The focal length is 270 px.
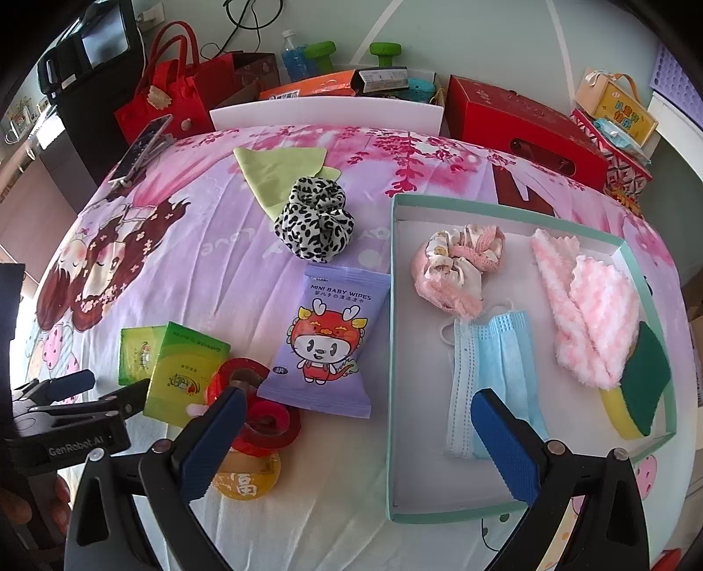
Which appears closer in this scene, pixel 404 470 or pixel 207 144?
pixel 404 470

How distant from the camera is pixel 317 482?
139 mm

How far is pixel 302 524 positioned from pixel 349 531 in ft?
0.095

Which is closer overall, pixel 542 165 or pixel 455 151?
pixel 455 151

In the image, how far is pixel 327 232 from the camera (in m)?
0.190

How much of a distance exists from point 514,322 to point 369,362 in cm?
9.8

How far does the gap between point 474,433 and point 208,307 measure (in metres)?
0.208

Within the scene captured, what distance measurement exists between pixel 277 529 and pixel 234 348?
128 mm

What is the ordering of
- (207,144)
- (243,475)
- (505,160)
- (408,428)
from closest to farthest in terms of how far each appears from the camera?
(243,475) < (408,428) < (505,160) < (207,144)

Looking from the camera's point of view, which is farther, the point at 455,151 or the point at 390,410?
the point at 455,151

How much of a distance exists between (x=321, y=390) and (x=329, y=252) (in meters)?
0.098

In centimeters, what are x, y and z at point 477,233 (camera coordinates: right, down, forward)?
(9.4, -6.0, 19.0)

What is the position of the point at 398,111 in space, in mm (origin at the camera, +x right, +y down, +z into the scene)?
(64, -297, 321)

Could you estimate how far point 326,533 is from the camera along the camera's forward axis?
12.2cm

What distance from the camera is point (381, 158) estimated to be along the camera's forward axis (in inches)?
11.16

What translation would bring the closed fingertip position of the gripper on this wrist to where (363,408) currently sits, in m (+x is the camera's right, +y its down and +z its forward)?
(0.003, 0.016, 0.009)

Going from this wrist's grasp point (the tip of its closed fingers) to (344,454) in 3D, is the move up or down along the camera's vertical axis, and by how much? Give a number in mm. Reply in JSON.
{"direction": "down", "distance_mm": 51}

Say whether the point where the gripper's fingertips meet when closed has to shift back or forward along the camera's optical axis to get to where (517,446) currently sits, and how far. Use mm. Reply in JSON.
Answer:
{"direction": "back", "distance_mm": 64}

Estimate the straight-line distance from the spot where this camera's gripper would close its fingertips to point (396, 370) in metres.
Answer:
0.048

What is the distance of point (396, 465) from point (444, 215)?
203 millimetres

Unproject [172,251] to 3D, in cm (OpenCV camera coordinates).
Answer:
(-18.5, -6.0, 22.3)

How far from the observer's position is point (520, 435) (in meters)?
0.068

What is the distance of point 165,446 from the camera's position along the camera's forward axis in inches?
2.40

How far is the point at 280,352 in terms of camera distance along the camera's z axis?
152mm

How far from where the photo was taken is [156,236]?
9.25 inches

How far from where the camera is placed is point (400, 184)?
26.0 centimetres

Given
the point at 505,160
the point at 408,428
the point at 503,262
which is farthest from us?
the point at 505,160
